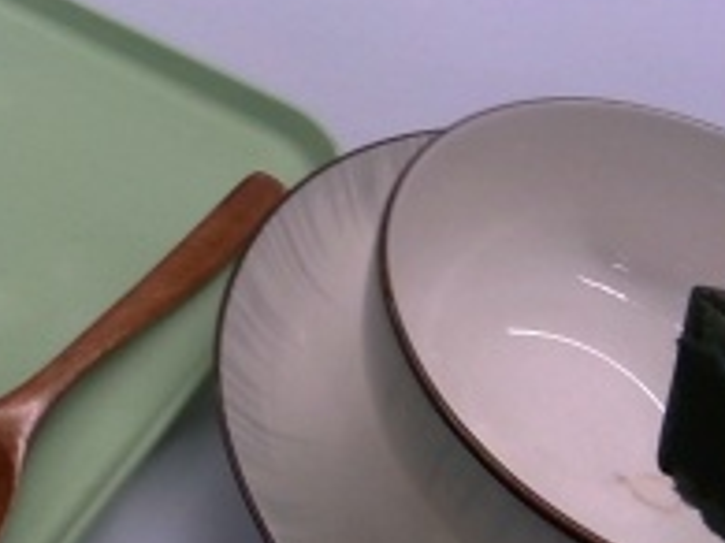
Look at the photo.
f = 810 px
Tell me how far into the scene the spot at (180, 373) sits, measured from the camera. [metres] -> 0.211m
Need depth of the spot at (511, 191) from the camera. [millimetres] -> 206mm
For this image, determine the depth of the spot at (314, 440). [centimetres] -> 20.0cm
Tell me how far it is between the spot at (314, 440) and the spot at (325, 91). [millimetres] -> 151mm
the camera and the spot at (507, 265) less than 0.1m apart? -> no
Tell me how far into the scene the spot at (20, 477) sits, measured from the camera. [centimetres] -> 17.3cm
